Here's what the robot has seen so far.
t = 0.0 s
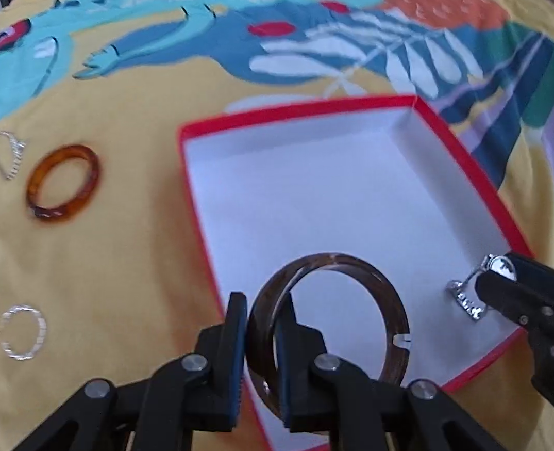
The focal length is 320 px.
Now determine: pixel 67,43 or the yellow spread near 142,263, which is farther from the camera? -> pixel 67,43
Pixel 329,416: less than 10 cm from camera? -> yep
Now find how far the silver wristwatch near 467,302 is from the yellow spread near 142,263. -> 21.8 cm
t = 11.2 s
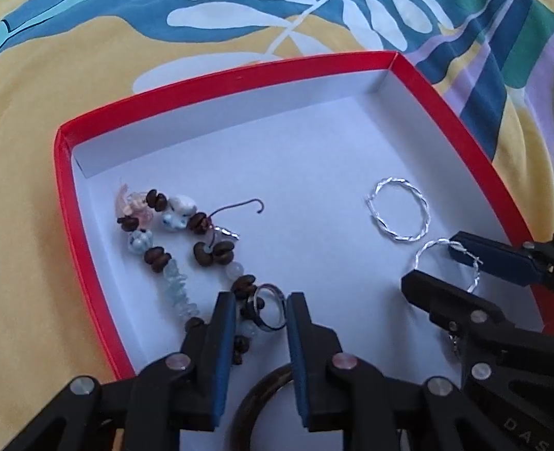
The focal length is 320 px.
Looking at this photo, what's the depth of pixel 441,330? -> 14.7 cm
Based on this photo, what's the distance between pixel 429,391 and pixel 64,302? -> 14.1 cm
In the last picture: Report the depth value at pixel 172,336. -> 12.0 cm
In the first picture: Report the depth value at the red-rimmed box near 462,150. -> 21.4 cm
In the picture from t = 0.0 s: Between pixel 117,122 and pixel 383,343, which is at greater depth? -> pixel 117,122
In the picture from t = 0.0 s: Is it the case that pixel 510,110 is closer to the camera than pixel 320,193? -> nope
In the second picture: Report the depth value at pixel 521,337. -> 8.4 cm
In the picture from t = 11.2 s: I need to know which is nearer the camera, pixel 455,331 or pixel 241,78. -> pixel 455,331
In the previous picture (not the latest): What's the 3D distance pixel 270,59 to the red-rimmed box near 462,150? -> 21.3 cm
